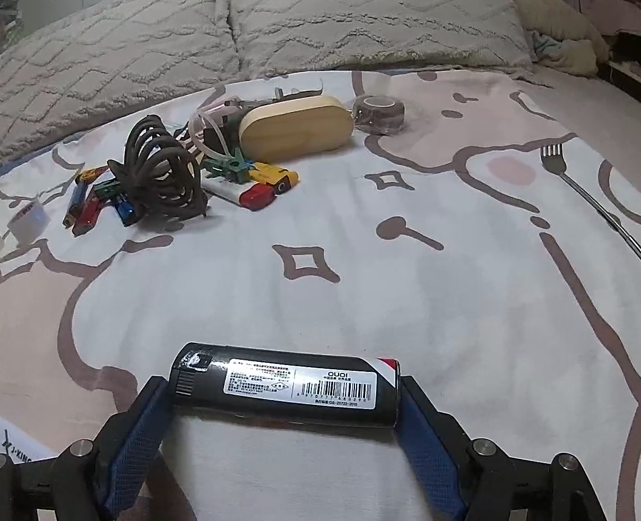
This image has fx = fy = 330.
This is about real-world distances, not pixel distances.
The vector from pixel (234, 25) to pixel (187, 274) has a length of 64 centimetres.
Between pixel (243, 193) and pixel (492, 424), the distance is 18 centimetres.
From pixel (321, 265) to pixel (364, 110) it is 18 centimetres.
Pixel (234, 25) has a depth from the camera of 54 centimetres.
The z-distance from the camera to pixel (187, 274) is 16 centimetres.
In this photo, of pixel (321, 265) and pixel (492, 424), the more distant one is pixel (321, 265).
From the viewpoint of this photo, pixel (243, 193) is 20 centimetres away.
